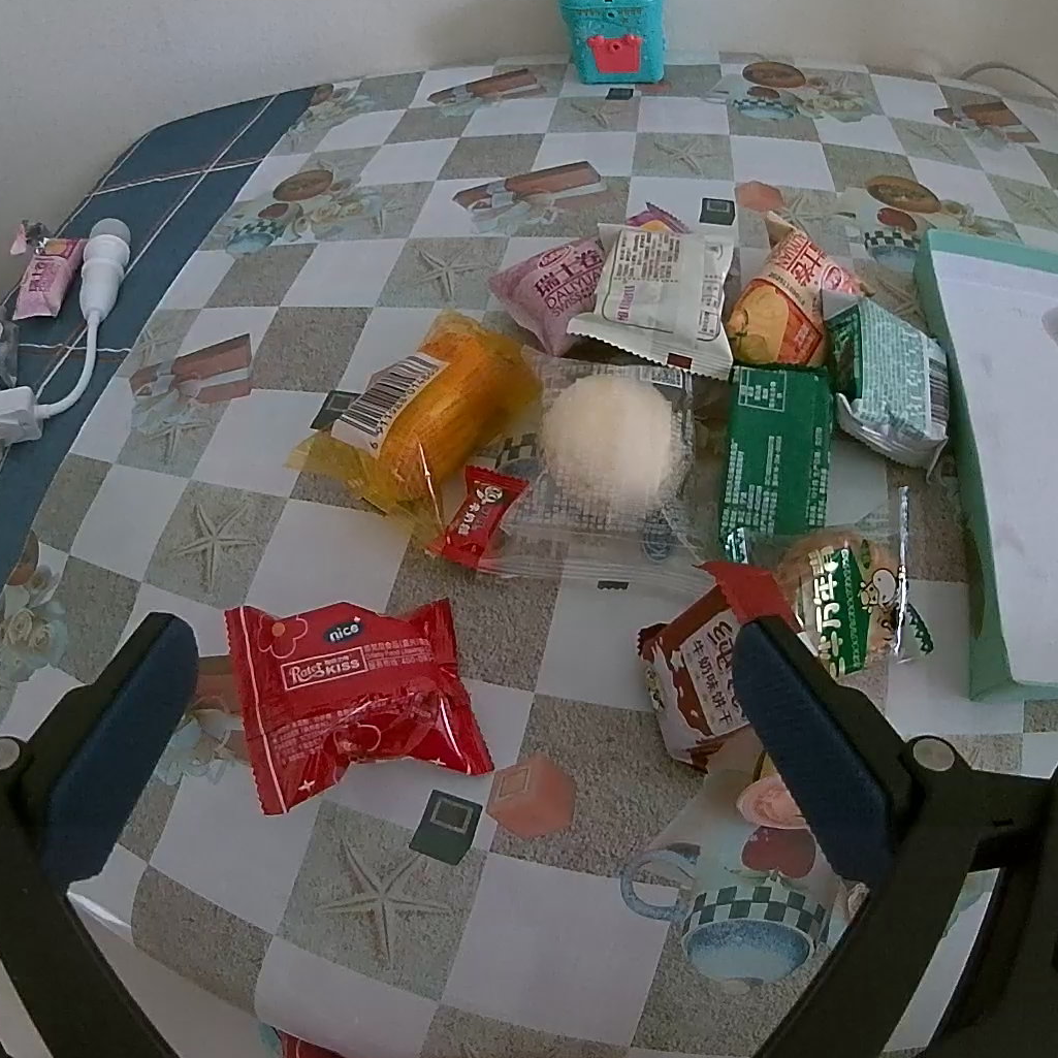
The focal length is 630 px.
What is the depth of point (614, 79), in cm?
44.3
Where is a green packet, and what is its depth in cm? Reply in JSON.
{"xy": [775, 485], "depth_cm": 21.0}
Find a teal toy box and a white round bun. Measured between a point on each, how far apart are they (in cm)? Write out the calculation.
Teal toy box: at (609, 5), depth ~ 37.7 cm
White round bun: at (609, 439), depth ~ 22.4 cm
Offset in the image plane ~ 32.2 cm
Depth offset = 37.7 - 22.4 = 15.3 cm
Straight-line distance = sqrt(offset in the image plane**2 + depth offset**2) = sqrt(32.2**2 + 15.3**2) = 35.7 cm
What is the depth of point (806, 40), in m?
0.41
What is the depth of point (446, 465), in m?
0.25
